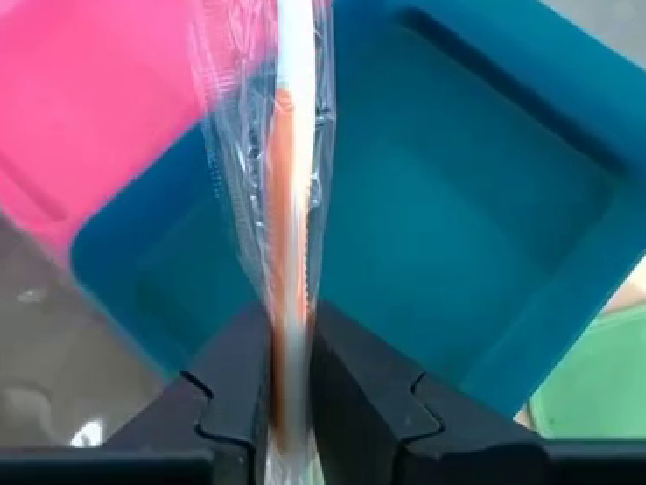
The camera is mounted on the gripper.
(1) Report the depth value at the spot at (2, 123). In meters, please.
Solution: Maybe 0.323 m.
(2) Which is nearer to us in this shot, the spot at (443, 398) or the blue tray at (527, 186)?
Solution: Pretty sure it's the spot at (443, 398).
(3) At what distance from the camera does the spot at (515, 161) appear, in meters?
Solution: Depth: 0.338 m.
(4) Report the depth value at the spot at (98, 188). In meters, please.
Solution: Roughly 0.316 m.
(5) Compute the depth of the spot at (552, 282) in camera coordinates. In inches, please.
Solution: Approximately 12.4 in.
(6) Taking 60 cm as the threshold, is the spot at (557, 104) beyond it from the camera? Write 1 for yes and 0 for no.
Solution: 0
